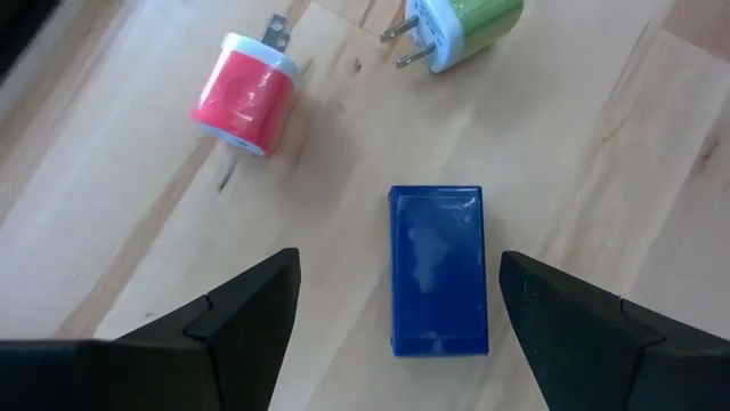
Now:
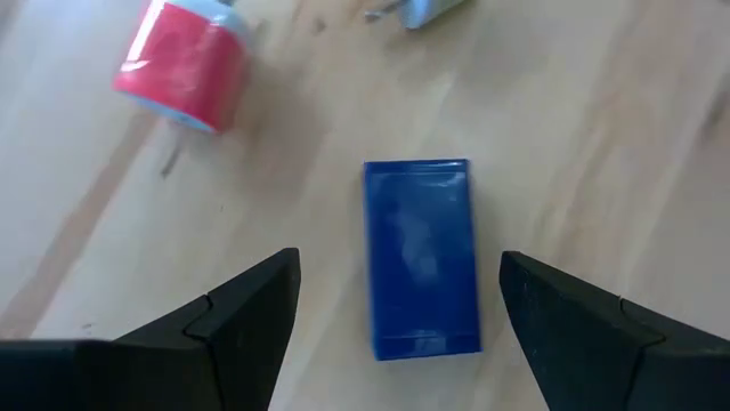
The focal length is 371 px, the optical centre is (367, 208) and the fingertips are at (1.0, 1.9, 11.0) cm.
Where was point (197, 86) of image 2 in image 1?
[255, 117]
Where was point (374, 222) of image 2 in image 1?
[398, 237]
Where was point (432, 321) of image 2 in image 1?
[445, 325]
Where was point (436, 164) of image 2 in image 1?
[454, 190]
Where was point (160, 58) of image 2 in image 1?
[227, 95]
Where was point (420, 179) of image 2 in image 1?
[439, 202]
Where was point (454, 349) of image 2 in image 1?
[463, 351]
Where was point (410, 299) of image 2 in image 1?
[427, 304]
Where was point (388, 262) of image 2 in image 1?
[408, 271]
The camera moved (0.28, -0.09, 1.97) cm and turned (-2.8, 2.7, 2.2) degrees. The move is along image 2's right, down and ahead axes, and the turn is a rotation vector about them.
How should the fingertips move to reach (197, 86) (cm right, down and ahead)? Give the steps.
Same point in image 1: (255, 117)
Lens distortion: small
Without the rotation = (255, 117) rotated by (2.8, -2.7, -2.2) degrees = (230, 101)
Parallax in x = 230 - 197 = 33 px
Pixels from centre = 230 - 367 = -137 px
Depth = (focal length × move right - pixels from centre × move ahead) / parallax = (371 × 0.28 - (-137) × 1.97) / 33 = (103.88 - (-269.89)) / 33 = 373.77 / 33 = 11.3 cm
Right of the camera = (x - centre x) × depth / focal length = (197 - 367) × 11.3 / 371 = -5.2 cm
Down from the camera = (y - centre y) × depth / focal length = (86 - 208) × 11.3 / 371 = -3.7 cm
From the fingertips = (right, down, depth) - fingertips = (-5.2, -3.7, 11.3) - (1.0, 1.9, 11.0) = (-6.2, -5.6, 0.3) cm
Between the fingers? no
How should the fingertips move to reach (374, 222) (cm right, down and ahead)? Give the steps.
Same point in image 1: (398, 237)
Lens distortion: small
Without the rotation = (398, 237) rotated by (2.8, -2.7, -2.2) degrees = (381, 218)
Parallax in x = 381 - 374 = 7 px, too small to triangulate
Depth ≈ 11.5 cm
Right of the camera = (x - centre x) × depth / focal length = (374 - 367) × 11.5 / 371 = 0.2 cm
Down from the camera = (y - centre y) × depth / focal length = (222 - 208) × 11.5 / 371 = 0.4 cm
From the fingertips = (right, down, depth) - fingertips = (0.2, 0.4, 11.5) - (1.0, 1.9, 11.0) = (-0.8, -1.5, 0.5) cm
Between the fingers? maybe
